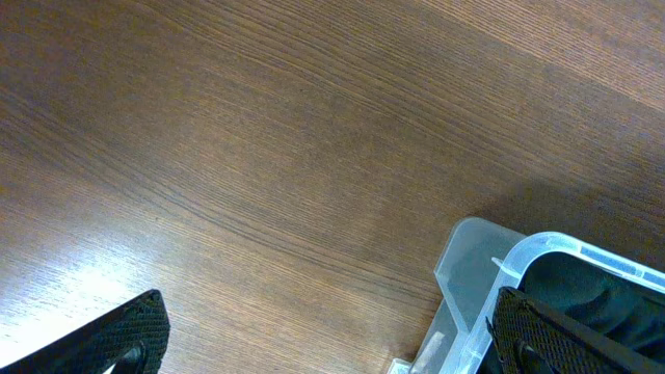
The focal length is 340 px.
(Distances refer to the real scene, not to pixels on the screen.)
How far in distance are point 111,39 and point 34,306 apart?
285 mm

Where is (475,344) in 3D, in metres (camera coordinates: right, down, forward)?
(0.088, 0.097, 0.208)

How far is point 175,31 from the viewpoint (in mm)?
307

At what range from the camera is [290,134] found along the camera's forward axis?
0.320 m

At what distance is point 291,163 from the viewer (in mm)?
325

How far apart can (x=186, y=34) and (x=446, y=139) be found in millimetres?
260

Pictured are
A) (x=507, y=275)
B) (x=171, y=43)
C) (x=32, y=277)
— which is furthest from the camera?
(x=32, y=277)

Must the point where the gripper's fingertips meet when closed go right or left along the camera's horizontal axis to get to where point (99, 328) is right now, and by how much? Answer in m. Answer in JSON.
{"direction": "left", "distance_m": 0.048}

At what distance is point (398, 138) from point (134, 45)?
260 mm

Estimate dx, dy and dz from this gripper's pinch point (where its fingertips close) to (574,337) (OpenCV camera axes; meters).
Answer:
(0.048, -0.004, -0.030)

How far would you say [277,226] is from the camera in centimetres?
33.4

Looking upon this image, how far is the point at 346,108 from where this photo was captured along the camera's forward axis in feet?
1.039

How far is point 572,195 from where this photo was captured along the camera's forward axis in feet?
1.076

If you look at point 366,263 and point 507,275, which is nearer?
point 507,275

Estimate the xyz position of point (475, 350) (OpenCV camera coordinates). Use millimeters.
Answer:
(88, 101, 207)

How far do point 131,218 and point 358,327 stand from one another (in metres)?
0.255

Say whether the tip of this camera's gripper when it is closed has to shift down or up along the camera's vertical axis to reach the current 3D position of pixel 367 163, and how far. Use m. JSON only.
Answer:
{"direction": "up", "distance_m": 0.057}

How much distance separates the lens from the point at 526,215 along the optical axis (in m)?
0.331

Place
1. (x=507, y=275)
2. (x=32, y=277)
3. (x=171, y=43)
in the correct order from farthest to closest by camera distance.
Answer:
(x=32, y=277) > (x=171, y=43) > (x=507, y=275)

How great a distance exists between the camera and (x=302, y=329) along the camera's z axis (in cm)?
35.0

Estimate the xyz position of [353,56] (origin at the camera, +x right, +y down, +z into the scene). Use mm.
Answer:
(19, -121, 310)

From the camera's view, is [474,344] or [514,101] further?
[514,101]

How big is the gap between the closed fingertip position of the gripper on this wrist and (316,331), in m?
0.281

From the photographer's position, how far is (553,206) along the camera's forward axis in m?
0.330

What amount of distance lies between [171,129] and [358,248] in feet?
0.704

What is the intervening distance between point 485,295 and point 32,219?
41.7 centimetres
